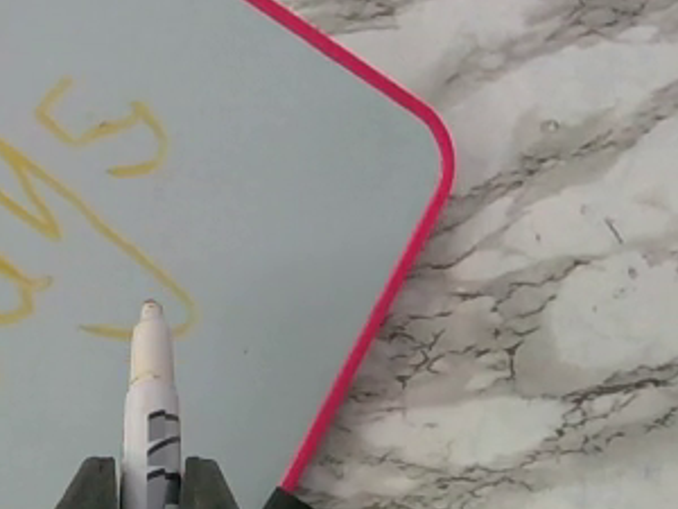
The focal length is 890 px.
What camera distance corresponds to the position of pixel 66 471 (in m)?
0.285

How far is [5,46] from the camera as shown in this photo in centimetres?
25.1

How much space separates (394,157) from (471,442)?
0.106m

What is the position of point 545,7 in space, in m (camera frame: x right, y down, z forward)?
(0.082, -0.099, 0.393)

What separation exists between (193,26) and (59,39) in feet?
0.133

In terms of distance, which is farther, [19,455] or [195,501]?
[19,455]

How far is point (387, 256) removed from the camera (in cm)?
31.8

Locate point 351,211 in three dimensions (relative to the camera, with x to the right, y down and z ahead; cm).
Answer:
(0.3, -1.4, 30.8)

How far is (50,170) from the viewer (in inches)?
10.37

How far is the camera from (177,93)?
0.275 metres

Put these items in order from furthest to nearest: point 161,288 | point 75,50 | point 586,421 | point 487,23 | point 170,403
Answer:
1. point 487,23
2. point 586,421
3. point 161,288
4. point 75,50
5. point 170,403

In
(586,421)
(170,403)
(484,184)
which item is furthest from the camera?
(484,184)

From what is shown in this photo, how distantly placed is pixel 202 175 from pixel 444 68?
0.153 m

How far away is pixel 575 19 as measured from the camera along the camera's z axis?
385 millimetres

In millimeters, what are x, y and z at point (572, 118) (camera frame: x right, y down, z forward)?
(88, -51, 368)

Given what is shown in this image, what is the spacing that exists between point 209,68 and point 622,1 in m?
0.185

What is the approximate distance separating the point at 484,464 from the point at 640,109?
0.475ft

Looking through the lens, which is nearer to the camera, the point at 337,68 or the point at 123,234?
the point at 123,234

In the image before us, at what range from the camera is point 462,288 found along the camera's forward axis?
13.97 inches

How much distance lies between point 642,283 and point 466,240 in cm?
6.6

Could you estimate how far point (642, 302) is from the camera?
32.9cm

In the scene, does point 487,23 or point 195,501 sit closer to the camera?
point 195,501

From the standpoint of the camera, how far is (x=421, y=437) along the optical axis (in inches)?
13.23
